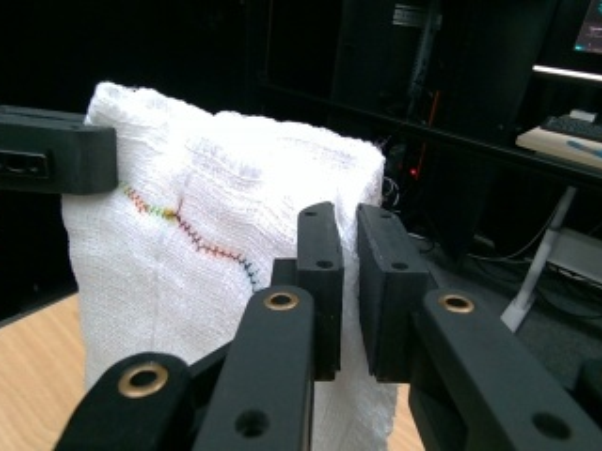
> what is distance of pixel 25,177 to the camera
approx. 0.144 m
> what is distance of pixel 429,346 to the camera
approx. 0.068 m
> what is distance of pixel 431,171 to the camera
approx. 1.908 m
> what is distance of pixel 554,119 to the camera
approx. 1.243 m
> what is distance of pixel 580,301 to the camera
approx. 1.687 m
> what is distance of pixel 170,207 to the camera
approx. 0.159 m
